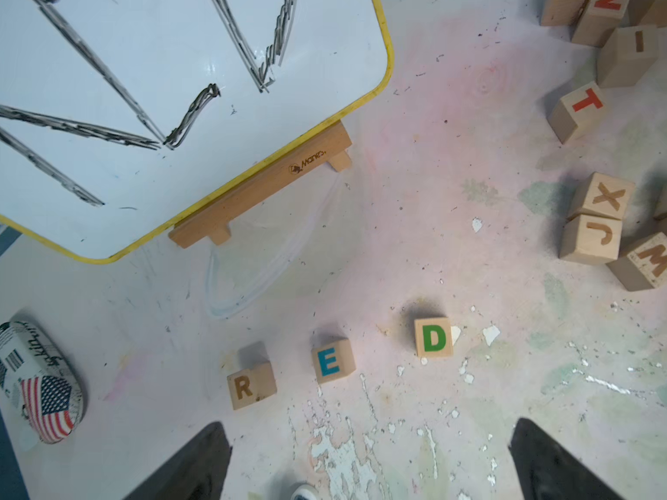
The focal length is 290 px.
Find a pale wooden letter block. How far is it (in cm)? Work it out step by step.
Location: (581, 109)
Edges: (568, 94), (589, 131)
Size in pixels = sqrt((589 - 568)^2 + (131 - 94)^2) = 43 px
True size ≈ 3.4 cm
Depth = focal length * true size / size in pixels = 290 * 3.4 / 43 = 22.9 cm
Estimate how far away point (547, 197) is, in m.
0.26
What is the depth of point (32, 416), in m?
0.31
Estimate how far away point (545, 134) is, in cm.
27.0
